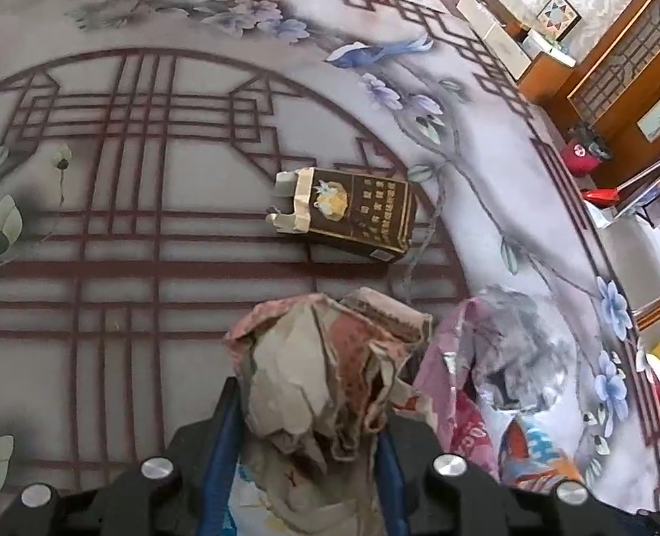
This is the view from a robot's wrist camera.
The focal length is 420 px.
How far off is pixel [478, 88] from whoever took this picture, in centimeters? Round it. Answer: That's 44cm.
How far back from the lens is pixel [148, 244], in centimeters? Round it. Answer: About 21cm from the camera.
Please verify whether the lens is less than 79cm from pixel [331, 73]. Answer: Yes
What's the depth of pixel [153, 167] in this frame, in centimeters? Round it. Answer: Looks like 24cm.
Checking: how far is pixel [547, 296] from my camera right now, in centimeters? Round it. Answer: It's 31cm away.
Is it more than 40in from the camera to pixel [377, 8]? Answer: No
